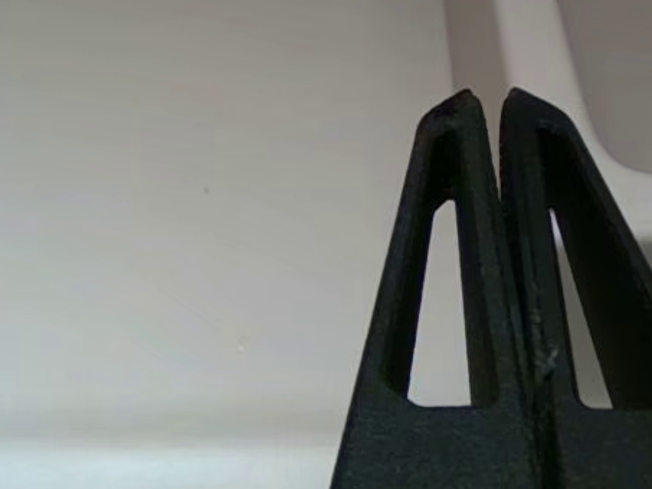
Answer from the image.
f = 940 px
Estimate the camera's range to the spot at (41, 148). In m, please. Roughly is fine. approx. 0.28 metres
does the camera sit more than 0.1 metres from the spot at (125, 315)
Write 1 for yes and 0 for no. 1
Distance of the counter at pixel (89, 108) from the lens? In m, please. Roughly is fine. approx. 0.29 metres
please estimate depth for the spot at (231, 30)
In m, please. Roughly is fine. approx. 0.32 metres
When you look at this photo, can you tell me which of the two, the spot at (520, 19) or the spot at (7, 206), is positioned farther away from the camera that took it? the spot at (7, 206)
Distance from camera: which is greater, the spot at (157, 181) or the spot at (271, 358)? the spot at (157, 181)
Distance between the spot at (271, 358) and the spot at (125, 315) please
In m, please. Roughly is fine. approx. 0.04 metres
